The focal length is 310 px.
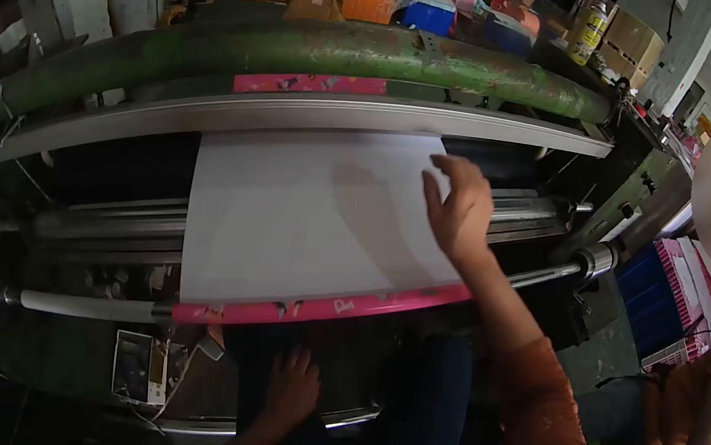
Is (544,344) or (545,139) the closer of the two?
(544,344)

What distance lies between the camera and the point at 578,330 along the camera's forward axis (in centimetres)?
57.9

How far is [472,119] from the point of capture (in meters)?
0.387

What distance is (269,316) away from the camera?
34.8 centimetres

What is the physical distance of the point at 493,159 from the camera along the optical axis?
626 mm

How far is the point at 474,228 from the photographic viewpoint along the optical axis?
0.317 meters

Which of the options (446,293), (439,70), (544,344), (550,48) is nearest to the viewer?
(544,344)

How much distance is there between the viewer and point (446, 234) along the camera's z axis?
0.330m

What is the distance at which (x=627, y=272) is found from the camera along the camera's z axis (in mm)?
1488

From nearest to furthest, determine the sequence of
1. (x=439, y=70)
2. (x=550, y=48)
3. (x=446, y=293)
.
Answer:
(x=439, y=70) → (x=446, y=293) → (x=550, y=48)

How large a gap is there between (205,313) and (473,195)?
341 mm

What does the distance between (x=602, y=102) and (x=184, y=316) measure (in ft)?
2.743

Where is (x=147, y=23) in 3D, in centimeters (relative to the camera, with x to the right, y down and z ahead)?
(-179.4, -167.3, 173.2)

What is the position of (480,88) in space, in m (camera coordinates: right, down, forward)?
(0.181, -0.195, 0.388)

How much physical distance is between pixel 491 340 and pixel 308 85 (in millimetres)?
809

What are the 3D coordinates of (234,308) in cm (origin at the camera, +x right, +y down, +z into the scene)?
(-14.8, 10.5, 34.3)

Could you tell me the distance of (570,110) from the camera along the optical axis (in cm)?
44.4

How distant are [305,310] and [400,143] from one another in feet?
1.214

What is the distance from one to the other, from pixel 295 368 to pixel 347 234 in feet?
0.778

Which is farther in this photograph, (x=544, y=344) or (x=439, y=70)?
(x=439, y=70)

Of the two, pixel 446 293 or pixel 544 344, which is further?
pixel 446 293

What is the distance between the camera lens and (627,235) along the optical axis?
161.9 centimetres

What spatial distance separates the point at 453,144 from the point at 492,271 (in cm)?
36.3
